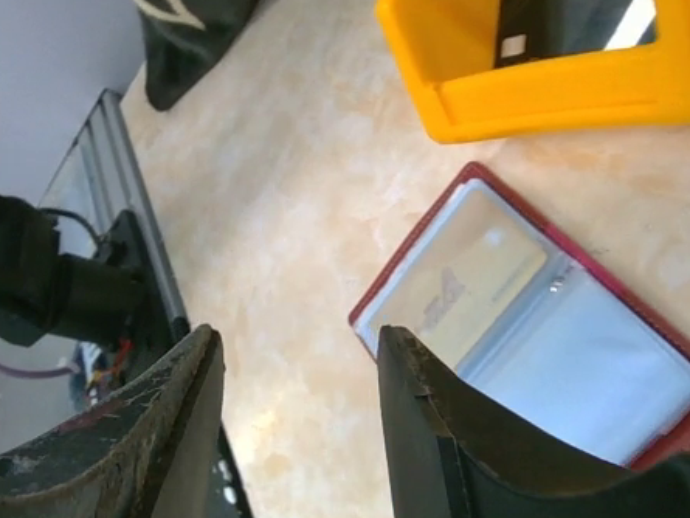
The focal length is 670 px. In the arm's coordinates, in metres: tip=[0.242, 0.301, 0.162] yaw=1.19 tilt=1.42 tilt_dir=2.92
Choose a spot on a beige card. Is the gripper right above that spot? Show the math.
Beige card: pixel (483, 256)
Where the gripper would land: (600, 435)
Offset right in the picture ≈ -0.031 m
Offset up in the picture ≈ 0.080 m
Picture right, in the arm's axes = (cos(yaw), sin(yaw)) = (cos(1.19), sin(1.19)) = (0.372, 0.928)
Picture up, in the arm's axes = (-sin(yaw), cos(yaw)) = (-0.928, 0.372)
Move = offset right × picture right + offset up × picture up = -0.031 × (0.372, 0.928) + 0.080 × (-0.928, 0.372) = (-0.086, 0.001) m
New position = tip + move = (0.242, 0.301) + (-0.086, 0.001) = (0.156, 0.302) m
Length of the move = √((-0.086)² + 0.001²) = 0.086 m
Lined up (within 0.02 m)? 0.086 ≥ 0.02, so no
